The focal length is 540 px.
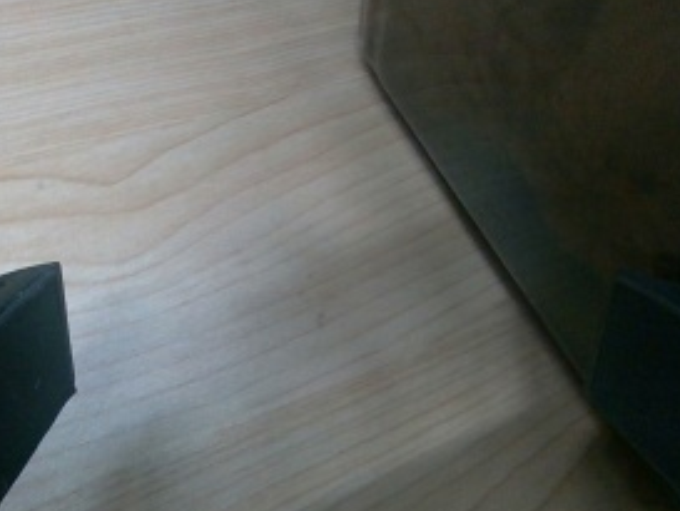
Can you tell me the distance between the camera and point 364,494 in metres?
0.112

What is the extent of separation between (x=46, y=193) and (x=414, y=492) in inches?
4.61

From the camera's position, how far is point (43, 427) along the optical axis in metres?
0.079

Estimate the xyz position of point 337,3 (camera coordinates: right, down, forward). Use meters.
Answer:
(-0.001, -0.089, 0.193)

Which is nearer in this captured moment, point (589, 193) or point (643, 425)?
point (643, 425)

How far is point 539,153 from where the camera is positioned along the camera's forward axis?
0.120 m

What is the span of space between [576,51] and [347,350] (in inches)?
2.98

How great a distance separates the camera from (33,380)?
0.075 metres

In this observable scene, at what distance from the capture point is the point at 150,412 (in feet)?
0.371

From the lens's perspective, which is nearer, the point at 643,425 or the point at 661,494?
the point at 643,425

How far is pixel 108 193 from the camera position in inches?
5.50

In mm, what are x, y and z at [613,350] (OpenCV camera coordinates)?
(43, 15, 90)

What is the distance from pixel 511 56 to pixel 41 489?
0.433 ft

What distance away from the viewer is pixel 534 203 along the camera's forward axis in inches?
4.93

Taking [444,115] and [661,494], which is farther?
[444,115]

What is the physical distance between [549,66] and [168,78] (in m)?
0.110

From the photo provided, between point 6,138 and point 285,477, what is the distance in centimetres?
12.0

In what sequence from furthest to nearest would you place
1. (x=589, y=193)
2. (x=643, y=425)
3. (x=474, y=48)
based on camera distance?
(x=474, y=48) → (x=589, y=193) → (x=643, y=425)

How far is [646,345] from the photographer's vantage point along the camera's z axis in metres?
0.084

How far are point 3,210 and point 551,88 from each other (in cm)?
13.2

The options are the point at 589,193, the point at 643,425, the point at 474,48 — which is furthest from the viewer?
the point at 474,48

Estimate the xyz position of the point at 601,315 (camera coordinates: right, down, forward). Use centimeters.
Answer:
(4.6, 1.1, 10.1)

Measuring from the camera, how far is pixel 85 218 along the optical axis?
0.442 ft
